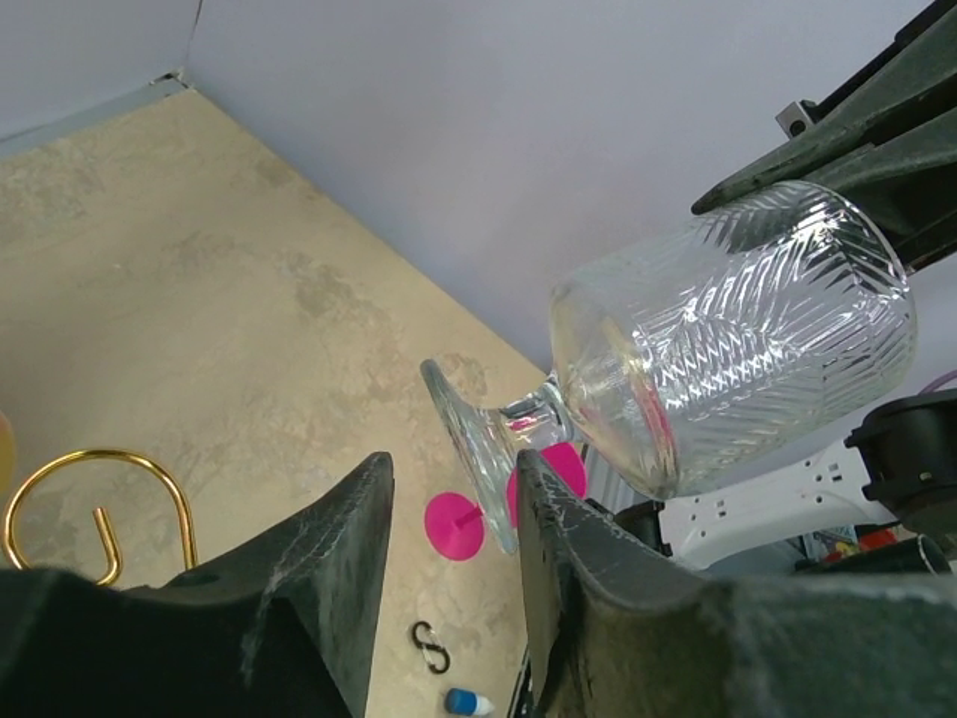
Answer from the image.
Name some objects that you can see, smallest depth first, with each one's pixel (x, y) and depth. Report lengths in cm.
black S hook: [431, 642]; 54.9 cm
pink round object: [455, 527]; 62.8 cm

